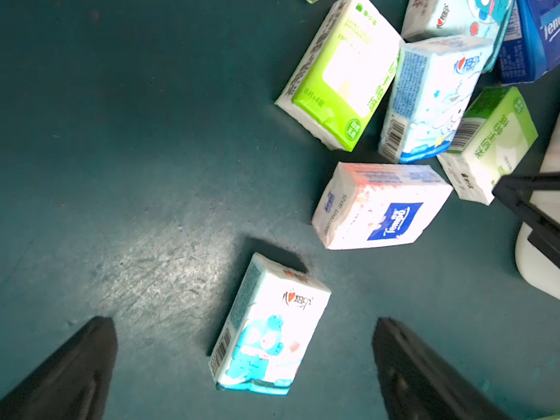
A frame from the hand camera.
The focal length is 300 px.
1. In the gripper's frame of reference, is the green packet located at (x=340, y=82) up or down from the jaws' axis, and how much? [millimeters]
54 up
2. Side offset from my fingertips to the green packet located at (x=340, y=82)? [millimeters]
53 to the right
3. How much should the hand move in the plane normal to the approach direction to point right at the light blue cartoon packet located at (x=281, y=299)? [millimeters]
20 to the right, 56 down
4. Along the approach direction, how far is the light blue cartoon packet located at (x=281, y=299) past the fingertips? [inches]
2.5
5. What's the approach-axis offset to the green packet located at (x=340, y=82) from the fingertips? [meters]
0.109
